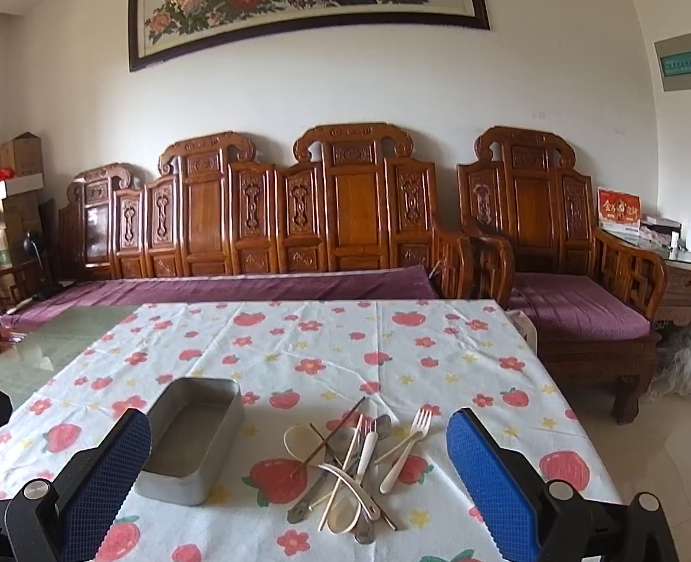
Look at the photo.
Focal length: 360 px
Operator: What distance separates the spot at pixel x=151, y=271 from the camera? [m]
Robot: I'd estimate 1.662 m.
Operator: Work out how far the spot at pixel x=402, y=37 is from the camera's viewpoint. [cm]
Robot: 138.8 cm.
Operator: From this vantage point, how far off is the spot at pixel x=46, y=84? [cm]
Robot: 148.0 cm from the camera.
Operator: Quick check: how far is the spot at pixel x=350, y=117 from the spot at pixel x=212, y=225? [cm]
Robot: Roughly 81.6 cm in a straight line.
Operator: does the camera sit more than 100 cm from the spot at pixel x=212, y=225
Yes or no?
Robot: Yes.
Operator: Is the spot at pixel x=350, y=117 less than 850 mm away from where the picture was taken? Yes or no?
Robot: No.
